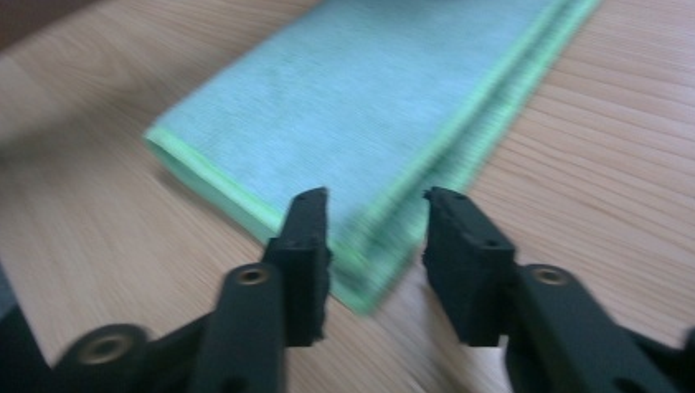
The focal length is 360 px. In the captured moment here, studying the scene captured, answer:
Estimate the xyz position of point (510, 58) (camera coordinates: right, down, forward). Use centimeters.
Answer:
(7.4, -6.3, 16.2)

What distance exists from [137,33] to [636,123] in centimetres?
32.0

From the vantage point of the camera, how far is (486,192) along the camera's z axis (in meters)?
0.131

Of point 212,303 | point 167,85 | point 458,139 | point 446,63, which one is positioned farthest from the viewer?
point 167,85

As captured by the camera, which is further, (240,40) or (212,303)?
(240,40)

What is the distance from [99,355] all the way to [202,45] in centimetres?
23.6

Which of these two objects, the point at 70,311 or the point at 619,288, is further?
the point at 70,311

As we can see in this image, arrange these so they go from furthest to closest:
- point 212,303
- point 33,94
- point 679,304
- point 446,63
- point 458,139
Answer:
1. point 33,94
2. point 446,63
3. point 458,139
4. point 212,303
5. point 679,304

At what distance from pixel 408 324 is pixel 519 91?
11.3 centimetres

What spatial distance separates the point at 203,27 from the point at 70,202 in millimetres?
155

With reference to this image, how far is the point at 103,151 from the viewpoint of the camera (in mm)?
192

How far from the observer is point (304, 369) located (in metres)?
0.107

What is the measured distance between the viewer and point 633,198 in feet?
0.391

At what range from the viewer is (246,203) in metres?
0.130

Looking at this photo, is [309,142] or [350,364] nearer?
[350,364]

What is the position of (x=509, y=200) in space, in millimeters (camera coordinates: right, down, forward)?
(58, 1, 128)

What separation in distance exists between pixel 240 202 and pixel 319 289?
0.233 ft

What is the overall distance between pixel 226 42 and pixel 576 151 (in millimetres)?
214

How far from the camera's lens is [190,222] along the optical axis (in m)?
0.150

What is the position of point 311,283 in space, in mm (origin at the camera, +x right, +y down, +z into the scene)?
(-7, 17, 72)

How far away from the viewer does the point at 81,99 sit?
22.9 centimetres

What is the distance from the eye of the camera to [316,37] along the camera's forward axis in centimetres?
19.7

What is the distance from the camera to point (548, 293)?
0.201 feet
